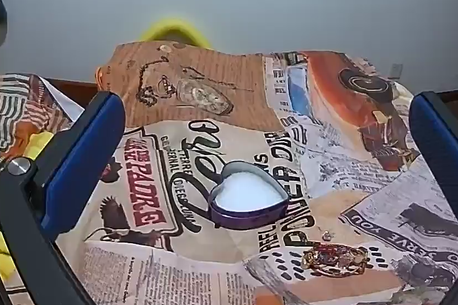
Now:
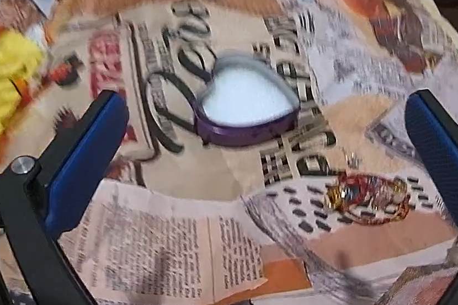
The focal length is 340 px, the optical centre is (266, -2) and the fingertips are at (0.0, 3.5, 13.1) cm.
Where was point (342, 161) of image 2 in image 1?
[318, 236]
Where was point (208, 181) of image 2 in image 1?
[219, 251]
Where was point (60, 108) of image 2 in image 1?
[105, 197]
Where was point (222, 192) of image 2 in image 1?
[229, 258]
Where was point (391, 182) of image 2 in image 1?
[355, 249]
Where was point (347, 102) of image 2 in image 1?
[327, 196]
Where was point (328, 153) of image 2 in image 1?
[308, 230]
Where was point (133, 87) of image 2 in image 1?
[161, 185]
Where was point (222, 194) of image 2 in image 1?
[229, 258]
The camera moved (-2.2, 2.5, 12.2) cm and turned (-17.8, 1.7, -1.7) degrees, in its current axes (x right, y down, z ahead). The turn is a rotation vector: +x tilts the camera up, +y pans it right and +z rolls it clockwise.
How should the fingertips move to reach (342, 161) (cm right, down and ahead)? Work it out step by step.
Match in image 1: (318, 236)
Lens distortion: too large to triangulate
Estimated depth: about 25.7 cm
Right of the camera: about 6.4 cm
Down from the camera: about 13.7 cm
From the fingertips = (right, down, depth) - fingertips = (6.4, 13.7, 25.7) - (0.0, 3.5, 13.1) = (6.4, 10.2, 12.6) cm
Between the fingers? no
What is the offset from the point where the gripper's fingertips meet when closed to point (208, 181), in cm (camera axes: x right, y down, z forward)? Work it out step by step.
Match in image 1: (219, 251)
Lens distortion: too large to triangulate
Estimated depth: about 24.8 cm
Right of the camera: about -4.8 cm
Down from the camera: about 15.2 cm
From the fingertips = (right, down, depth) - fingertips = (-4.8, 15.2, 24.8) - (0.0, 3.5, 13.1) = (-4.8, 11.7, 11.7) cm
Between the fingers? no
